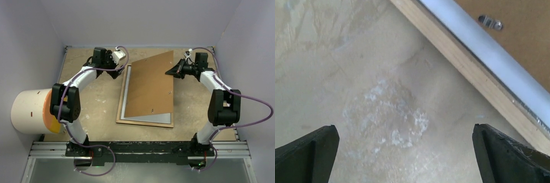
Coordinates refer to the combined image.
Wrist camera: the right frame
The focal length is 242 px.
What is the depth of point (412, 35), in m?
0.249
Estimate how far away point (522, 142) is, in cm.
22.7
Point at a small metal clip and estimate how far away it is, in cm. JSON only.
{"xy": [490, 22], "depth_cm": 22.5}
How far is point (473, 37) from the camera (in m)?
0.229
